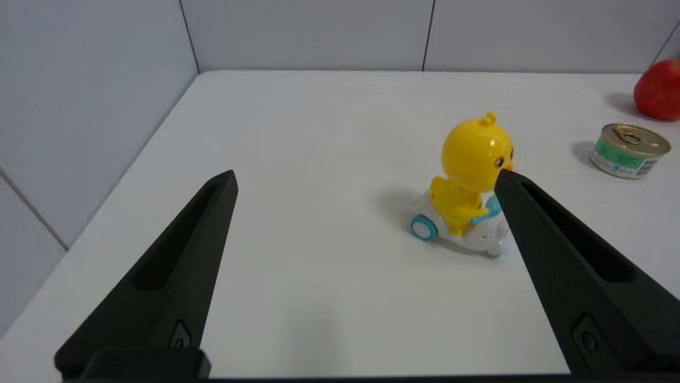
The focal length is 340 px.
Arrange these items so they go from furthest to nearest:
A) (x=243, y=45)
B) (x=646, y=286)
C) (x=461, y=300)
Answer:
(x=243, y=45)
(x=461, y=300)
(x=646, y=286)

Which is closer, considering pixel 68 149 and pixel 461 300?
pixel 461 300

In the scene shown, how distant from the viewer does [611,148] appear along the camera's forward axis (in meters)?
0.390

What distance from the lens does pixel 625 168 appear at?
0.388 metres

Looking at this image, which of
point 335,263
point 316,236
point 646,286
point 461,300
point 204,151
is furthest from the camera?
point 204,151

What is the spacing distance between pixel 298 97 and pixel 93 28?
0.269m

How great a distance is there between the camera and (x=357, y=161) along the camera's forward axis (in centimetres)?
41.6

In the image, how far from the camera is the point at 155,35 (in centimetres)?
46.8

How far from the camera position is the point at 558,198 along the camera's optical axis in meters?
0.368

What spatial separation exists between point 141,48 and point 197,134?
12.5 cm

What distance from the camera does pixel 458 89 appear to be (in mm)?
569

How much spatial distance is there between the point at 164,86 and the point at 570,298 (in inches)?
21.86

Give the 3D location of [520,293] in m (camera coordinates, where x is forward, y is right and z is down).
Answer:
(0.282, 0.145, 0.080)

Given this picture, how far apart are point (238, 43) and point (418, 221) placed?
47.3cm

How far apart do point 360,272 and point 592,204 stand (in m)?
0.265

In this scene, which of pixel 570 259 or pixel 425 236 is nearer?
pixel 570 259

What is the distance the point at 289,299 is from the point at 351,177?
0.166 metres

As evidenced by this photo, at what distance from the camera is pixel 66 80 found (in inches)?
12.31

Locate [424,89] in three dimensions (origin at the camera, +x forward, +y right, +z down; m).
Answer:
(0.568, 0.132, -0.178)

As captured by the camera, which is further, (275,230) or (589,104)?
(589,104)

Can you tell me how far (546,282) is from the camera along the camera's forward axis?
0.092m

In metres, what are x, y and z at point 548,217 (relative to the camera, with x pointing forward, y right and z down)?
(0.094, 0.056, 0.006)

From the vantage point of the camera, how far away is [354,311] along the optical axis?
0.269m
